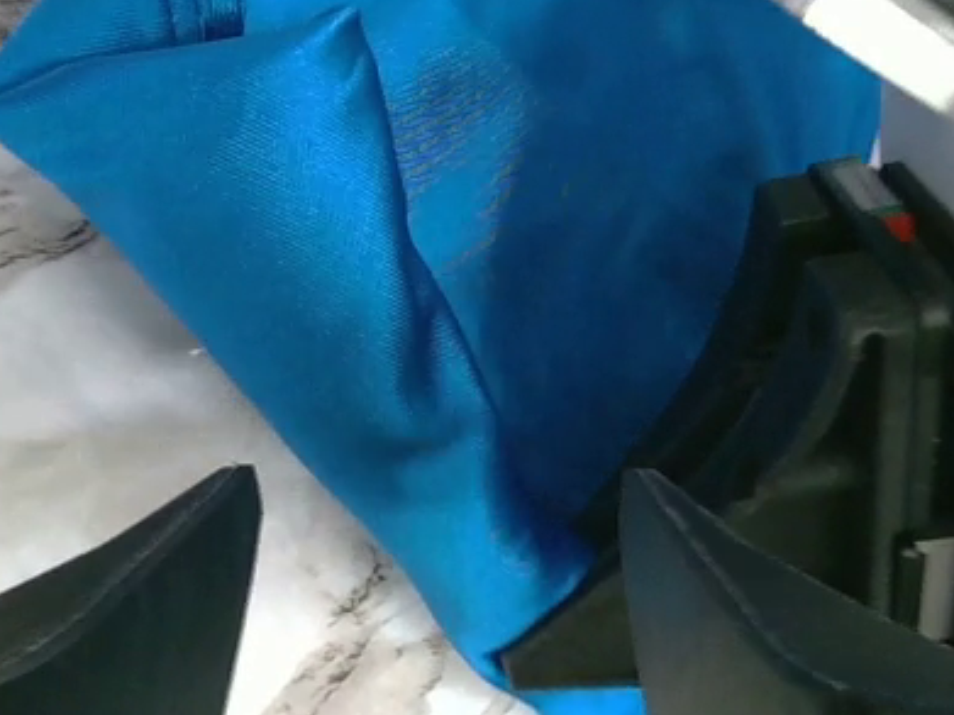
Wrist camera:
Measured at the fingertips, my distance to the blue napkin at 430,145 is 7.7 centimetres.
